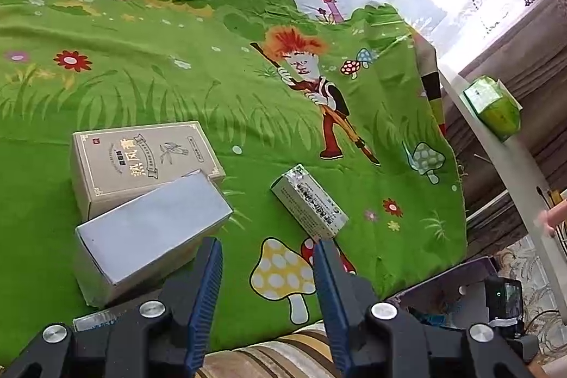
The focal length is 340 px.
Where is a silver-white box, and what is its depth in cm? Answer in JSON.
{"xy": [151, 237], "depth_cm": 16.0}
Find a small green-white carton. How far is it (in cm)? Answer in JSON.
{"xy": [310, 202], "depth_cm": 30.0}
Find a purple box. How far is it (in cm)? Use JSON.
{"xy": [450, 286], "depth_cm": 51.0}
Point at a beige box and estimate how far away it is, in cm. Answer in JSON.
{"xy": [143, 161], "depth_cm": 20.3}
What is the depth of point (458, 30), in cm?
80.2
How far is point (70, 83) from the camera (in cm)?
26.9
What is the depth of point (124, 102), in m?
0.291
